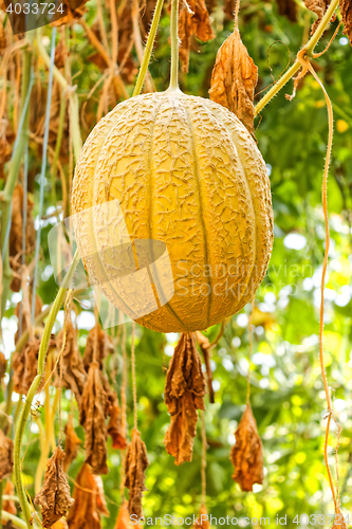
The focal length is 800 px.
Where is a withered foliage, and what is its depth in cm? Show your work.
Location: (184, 398)
Edges: (179, 463), (188, 332)
Size in pixels = sqrt((188 - 179)**2 + (463 - 332)**2) = 131 px
Physical size ~ 11.8 cm
Distance from the camera = focal length * physical size / size in pixels = 800 * 11.8 / 131 = 72.1 cm
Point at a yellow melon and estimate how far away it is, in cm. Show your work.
Location: (178, 205)
Edges: (142, 95), (218, 322)
Size in pixels = sqrt((218 - 142)**2 + (322 - 95)**2) = 239 px
Physical size ~ 17.3 cm
Distance from the camera = focal length * physical size / size in pixels = 800 * 17.3 / 239 = 57.9 cm
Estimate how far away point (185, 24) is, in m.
0.74
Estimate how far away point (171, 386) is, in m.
0.71
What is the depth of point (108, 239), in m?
0.58
